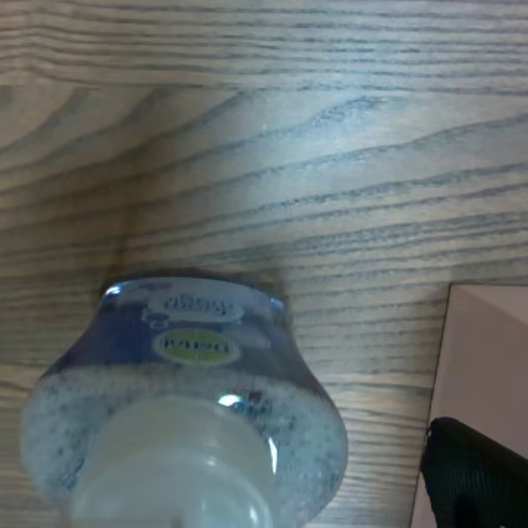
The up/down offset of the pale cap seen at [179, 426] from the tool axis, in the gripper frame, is 2 millimetres up.
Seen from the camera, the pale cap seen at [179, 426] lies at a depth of 94 millimetres.
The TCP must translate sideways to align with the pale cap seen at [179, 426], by 4 millimetres to the left.
